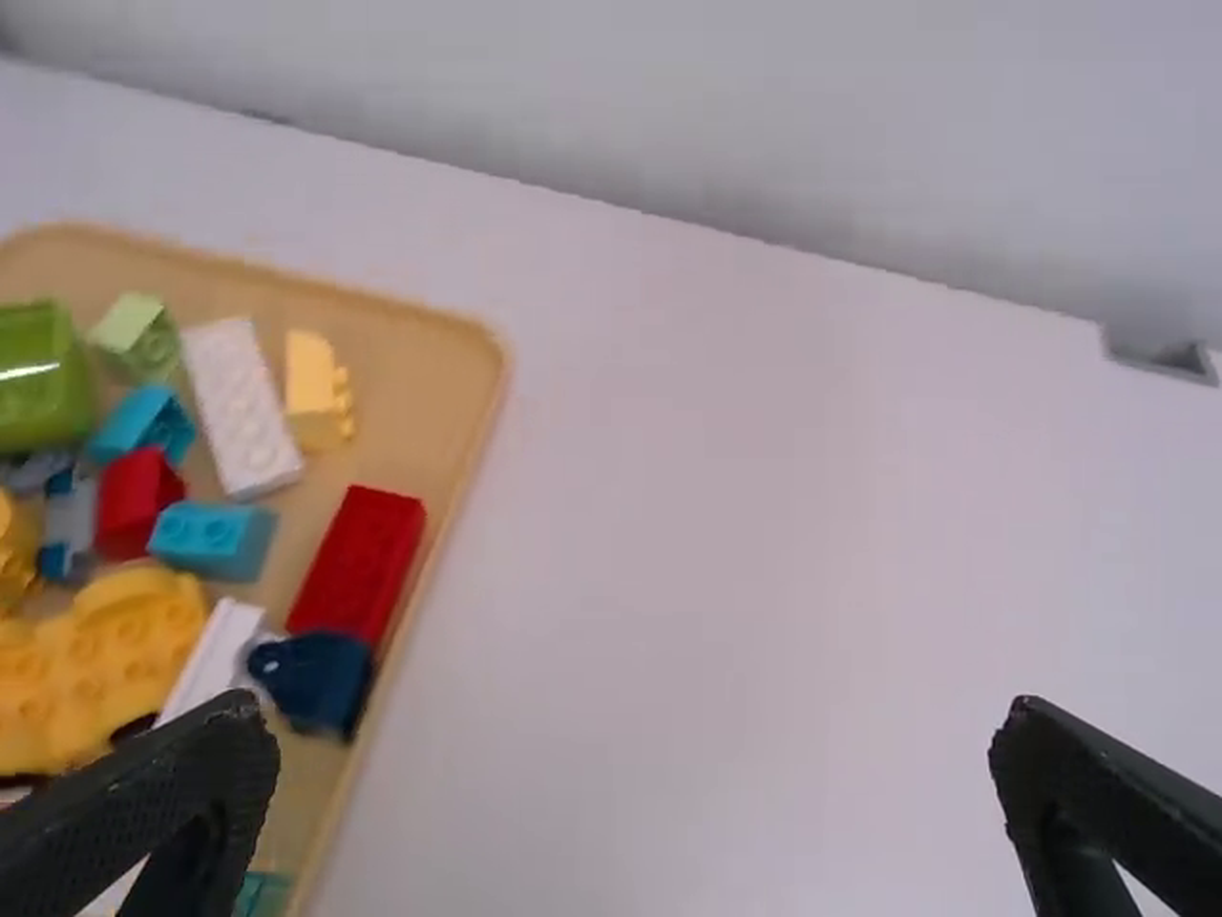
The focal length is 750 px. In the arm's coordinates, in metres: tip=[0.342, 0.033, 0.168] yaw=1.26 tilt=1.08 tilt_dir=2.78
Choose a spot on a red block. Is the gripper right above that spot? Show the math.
Red block: at (361, 558)
Spot straight below the gripper: (567, 901)
Offset right in the picture ~ -0.088 m
Offset up in the picture ~ 0.113 m
Picture right, in the arm's axes = (cos(yaw), sin(yaw)) = (cos(1.26), sin(1.26)) = (0.306, 0.952)
Picture up, in the arm's axes = (-sin(yaw), cos(yaw)) = (-0.952, 0.306)
Move = offset right * picture right + offset up * picture up = -0.088 * (0.306, 0.952) + 0.113 * (-0.952, 0.306) = (-0.135, -0.049) m
Goal = tip + move = (0.342, 0.033) + (-0.135, -0.049) = (0.207, -0.016) m
Distance to move = sqrt((-0.135)**2 + (-0.049)**2) = 0.144 m
Lined up (within 0.02 m)? 0.144 >= 0.02, so no
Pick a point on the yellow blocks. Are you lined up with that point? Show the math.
Yellow blocks: at (115, 658)
Spot straight below the gripper: (567, 901)
Offset right in the picture ~ -0.165 m
Offset up in the picture ~ 0.069 m
Picture right, in the arm's axes = (cos(yaw), sin(yaw)) = (cos(1.26), sin(1.26)) = (0.306, 0.952)
Picture up, in the arm's axes = (-sin(yaw), cos(yaw)) = (-0.952, 0.306)
Move = offset right * picture right + offset up * picture up = -0.165 * (0.306, 0.952) + 0.069 * (-0.952, 0.306) = (-0.116, -0.136) m
Goal = tip + move = (0.342, 0.033) + (-0.116, -0.136) = (0.226, -0.103) m
Distance to move = sqrt((-0.116)**2 + (-0.136)**2) = 0.179 m
Lined up (within 0.02 m)? 0.179 >= 0.02, so no
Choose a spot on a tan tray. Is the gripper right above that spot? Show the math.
Tan tray: at (417, 354)
Spot straight below the gripper: (567, 901)
Offset right in the picture ~ -0.088 m
Offset up in the picture ~ 0.237 m
Picture right, in the arm's axes = (cos(yaw), sin(yaw)) = (cos(1.26), sin(1.26)) = (0.306, 0.952)
Picture up, in the arm's axes = (-sin(yaw), cos(yaw)) = (-0.952, 0.306)
Move = offset right * picture right + offset up * picture up = -0.088 * (0.306, 0.952) + 0.237 * (-0.952, 0.306) = (-0.253, -0.011) m
Goal = tip + move = (0.342, 0.033) + (-0.253, -0.011) = (0.089, 0.022) m
Distance to move = sqrt((-0.253)**2 + (-0.011)**2) = 0.253 m
Lined up (within 0.02 m)? 0.253 >= 0.02, so no
